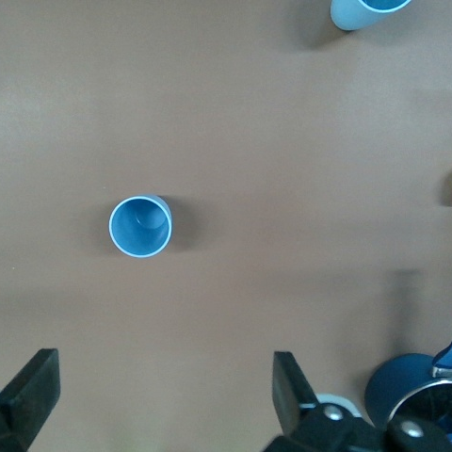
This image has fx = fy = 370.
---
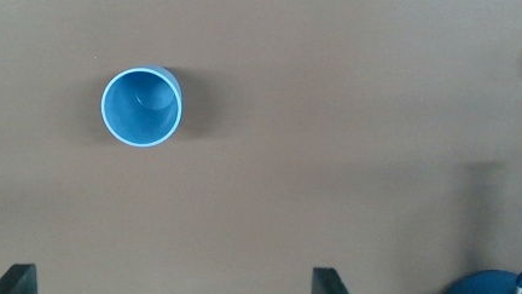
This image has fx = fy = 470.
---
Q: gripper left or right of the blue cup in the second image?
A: right
